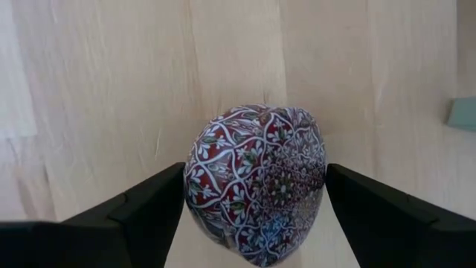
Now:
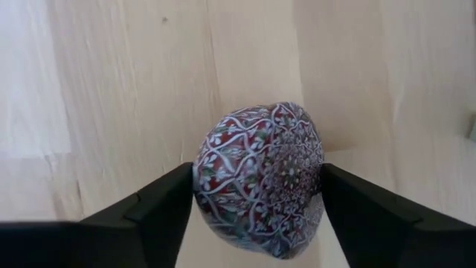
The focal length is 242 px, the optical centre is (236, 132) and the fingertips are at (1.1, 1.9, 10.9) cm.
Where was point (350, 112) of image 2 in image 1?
[334, 97]
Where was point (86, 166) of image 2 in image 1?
[54, 150]
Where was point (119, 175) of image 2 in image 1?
[92, 161]
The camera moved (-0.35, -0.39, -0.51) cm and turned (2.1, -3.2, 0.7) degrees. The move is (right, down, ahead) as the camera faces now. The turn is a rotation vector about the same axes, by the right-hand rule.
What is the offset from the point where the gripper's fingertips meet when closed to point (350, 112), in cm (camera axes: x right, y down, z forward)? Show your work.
Match in image 1: (334, 97)
Lens distortion: small
Without the rotation = (334, 97) rotated by (-2.1, 3.2, -0.7) degrees = (349, 104)
Disparity in y = 104 - 112 = -8 px, too small to triangulate
Estimated depth ~ 13.2 cm
Right of the camera = (x - centre x) * depth / focal length = (350 - 236) * 13.2 / 242 = 6.2 cm
Down from the camera = (y - centre y) * depth / focal length = (112 - 132) * 13.2 / 242 = -1.1 cm
From the fingertips = (right, down, depth) - fingertips = (6.2, -1.1, 13.2) - (1.1, 1.9, 10.9) = (5.1, -3.0, 2.3) cm
Between the fingers? no
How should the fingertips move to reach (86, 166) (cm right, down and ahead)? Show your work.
Match in image 1: (54, 150)
Lens distortion: small
Without the rotation = (54, 150) rotated by (-2.1, 3.2, -0.7) degrees = (74, 160)
Disparity in x = 74 - 86 = -12 px
Pixels from centre = 74 - 236 = -162 px
Depth = (focal length * move right - pixels from centre * move ahead) / disparity = (242 * (-0.35) - (-162) * (-0.51)) / (-12) = (-84.7 - 82.62) / (-12) = -167.32 / (-12) = 13.9 cm
Right of the camera = (x - centre x) * depth / focal length = (86 - 236) * 13.9 / 242 = -8.6 cm
Down from the camera = (y - centre y) * depth / focal length = (166 - 132) * 13.9 / 242 = 2.0 cm
From the fingertips = (right, down, depth) - fingertips = (-8.6, 2.0, 13.9) - (1.1, 1.9, 10.9) = (-9.7, 0.1, 3.0) cm
Between the fingers? no
